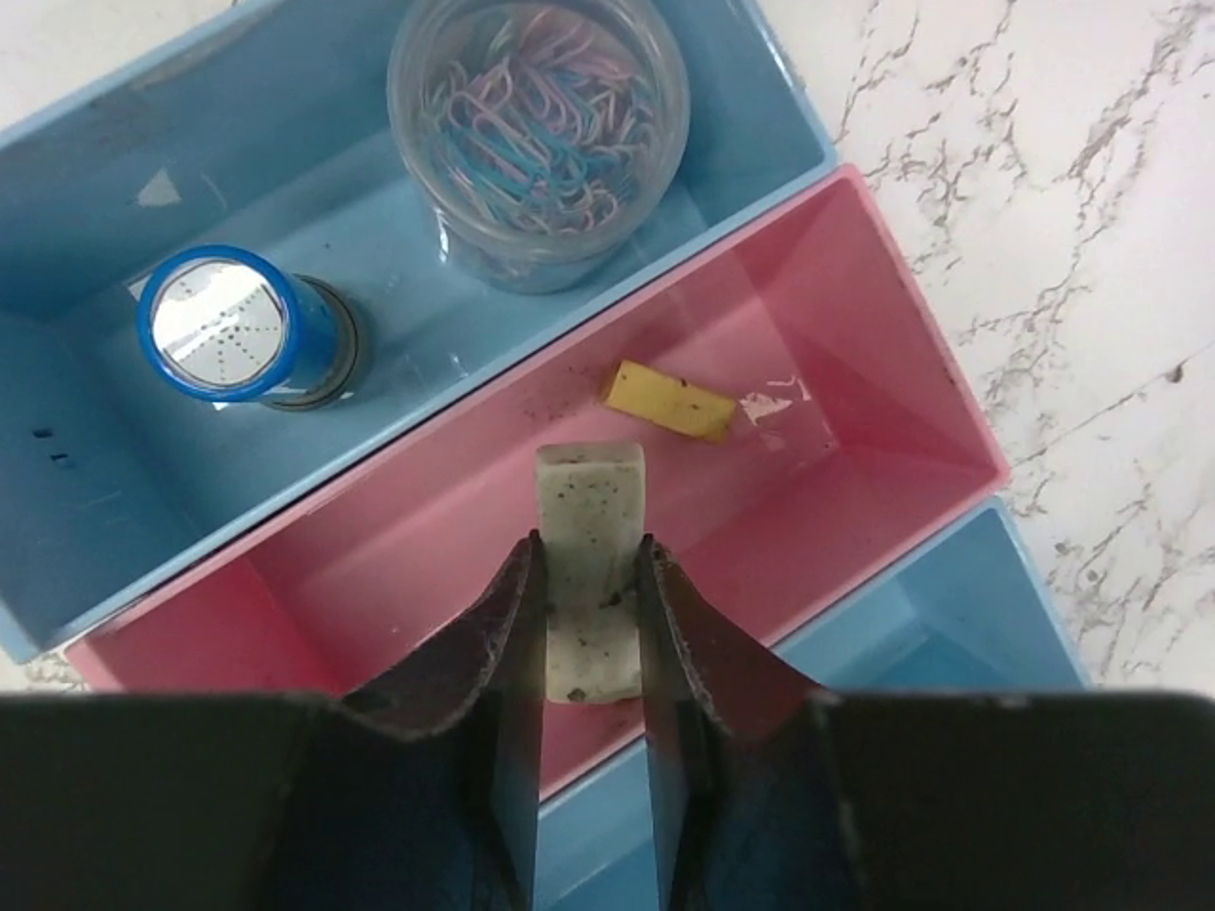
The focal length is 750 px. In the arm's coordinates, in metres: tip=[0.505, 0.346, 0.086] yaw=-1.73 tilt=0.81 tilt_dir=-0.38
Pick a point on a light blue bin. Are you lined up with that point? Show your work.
Light blue bin: pixel (959, 617)
Where the gripper would land if lowered straight down: (594, 560)
Gap right in the image: about 0.110 m
Gap up in the image: about -0.030 m
Image right, in the arm's axes = (cos(yaw), sin(yaw)) = (cos(-1.73), sin(-1.73)) = (-0.159, -0.987)
Image up, in the arm's axes = (-sin(yaw), cos(yaw)) = (0.987, -0.159)
Move = gap right * image right + gap up * image up = 0.110 * (-0.159, -0.987) + (-0.030) * (0.987, -0.159) = (-0.047, -0.104) m
New position = tip + move = (0.505, 0.346) + (-0.047, -0.104) = (0.458, 0.242) m
Distance to move = sqrt((-0.047)^2 + (-0.104)^2) = 0.114 m
Lined up (within 0.02 m)? 0.114 >= 0.02, so no
